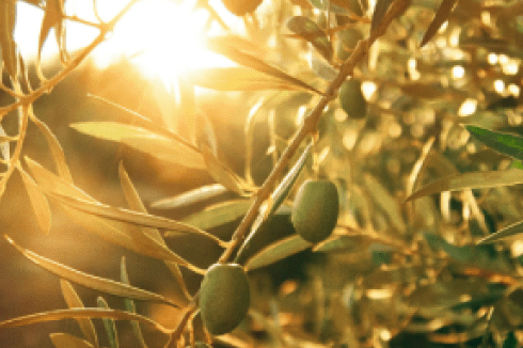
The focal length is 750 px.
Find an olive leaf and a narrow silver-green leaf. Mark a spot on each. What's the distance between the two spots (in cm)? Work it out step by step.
Olive leaf: pixel (78, 315), depth ≈ 23.0 cm
Narrow silver-green leaf: pixel (90, 279), depth ≈ 23.5 cm
Offset across the image ≈ 1.1 cm
Depth offset = 23.5 - 23.0 = 0.5 cm
Total distance = sqrt(offset across the image^2 + depth offset^2) = sqrt(1.1^2 + 0.5^2) = 1.2 cm
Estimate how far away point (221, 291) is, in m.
0.220
